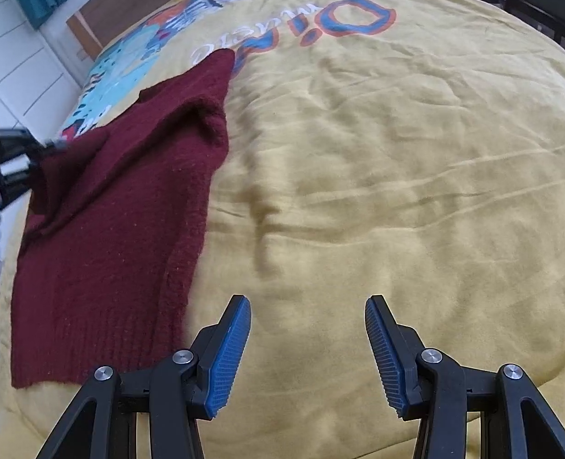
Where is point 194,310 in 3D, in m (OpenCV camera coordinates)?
(-0.062, 0.057, 0.187)

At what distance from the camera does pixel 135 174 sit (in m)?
0.28

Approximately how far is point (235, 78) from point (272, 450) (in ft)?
1.29

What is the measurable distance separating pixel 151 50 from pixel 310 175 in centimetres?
99.9

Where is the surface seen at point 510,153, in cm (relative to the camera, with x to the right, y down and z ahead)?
(16.1, -5.5, 14.8)

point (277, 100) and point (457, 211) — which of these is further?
point (277, 100)

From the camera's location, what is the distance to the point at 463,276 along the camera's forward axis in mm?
132

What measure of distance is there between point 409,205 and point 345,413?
0.426 ft

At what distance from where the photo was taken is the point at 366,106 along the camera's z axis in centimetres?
21.4

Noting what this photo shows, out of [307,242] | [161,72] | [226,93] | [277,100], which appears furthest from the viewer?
[161,72]

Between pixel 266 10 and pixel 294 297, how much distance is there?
0.67 metres

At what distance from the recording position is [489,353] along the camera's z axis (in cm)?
10.7

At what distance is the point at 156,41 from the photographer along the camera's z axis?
2.898 feet

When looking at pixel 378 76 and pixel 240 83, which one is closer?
pixel 378 76

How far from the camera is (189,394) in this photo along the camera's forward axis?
66 mm

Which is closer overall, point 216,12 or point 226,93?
point 226,93

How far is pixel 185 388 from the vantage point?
0.07m

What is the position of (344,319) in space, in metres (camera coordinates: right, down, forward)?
(0.034, 0.050, 0.149)

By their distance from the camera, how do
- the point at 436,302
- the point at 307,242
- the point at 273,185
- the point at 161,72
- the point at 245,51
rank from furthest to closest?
the point at 161,72 → the point at 245,51 → the point at 273,185 → the point at 307,242 → the point at 436,302

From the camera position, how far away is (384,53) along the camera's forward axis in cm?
24.6

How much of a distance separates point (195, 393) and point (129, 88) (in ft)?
2.40

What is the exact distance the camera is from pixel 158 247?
0.22m

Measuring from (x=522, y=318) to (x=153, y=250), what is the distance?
26.2 cm
